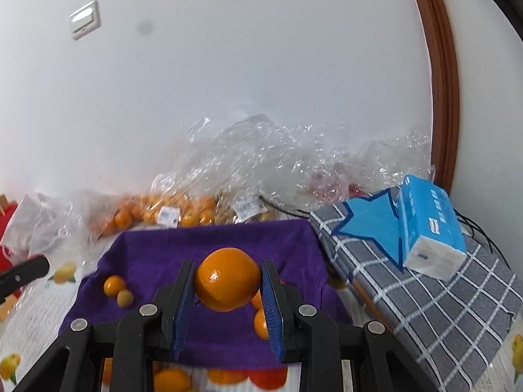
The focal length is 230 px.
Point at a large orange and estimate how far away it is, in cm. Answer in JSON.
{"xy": [228, 278], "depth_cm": 10.3}
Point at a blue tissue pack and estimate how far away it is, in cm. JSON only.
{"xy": [424, 223], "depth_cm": 20.5}
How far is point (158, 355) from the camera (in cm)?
6.4
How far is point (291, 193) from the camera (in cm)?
40.2
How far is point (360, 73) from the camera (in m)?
0.363
